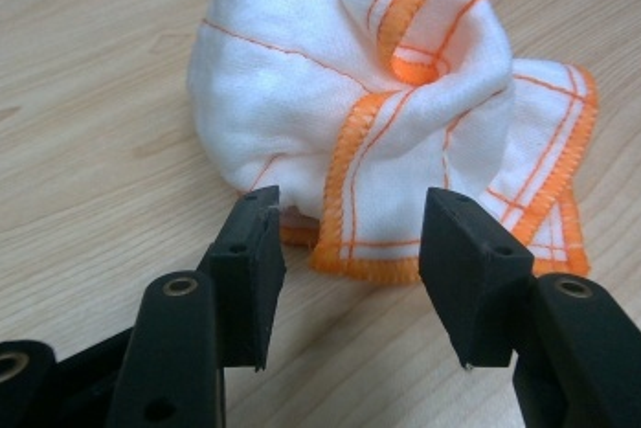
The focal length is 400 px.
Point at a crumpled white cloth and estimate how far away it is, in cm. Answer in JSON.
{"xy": [368, 125], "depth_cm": 11.7}
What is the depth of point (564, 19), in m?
0.207
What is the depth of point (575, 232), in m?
0.143
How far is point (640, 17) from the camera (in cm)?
20.8
